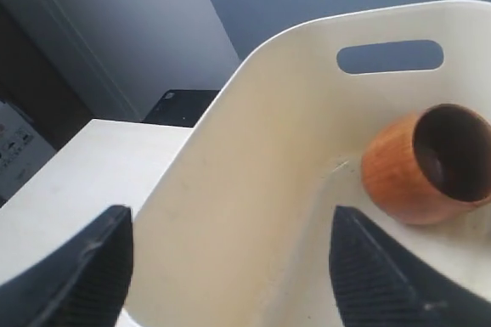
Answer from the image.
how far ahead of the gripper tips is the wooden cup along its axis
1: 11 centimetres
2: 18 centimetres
2: 18 centimetres

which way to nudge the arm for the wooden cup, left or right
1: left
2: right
2: right

